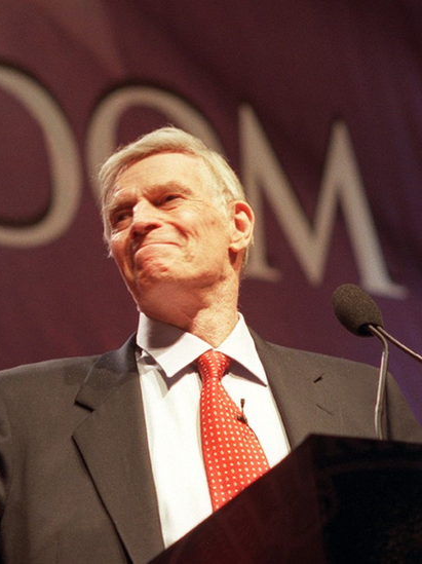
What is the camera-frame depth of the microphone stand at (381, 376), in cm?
625.5
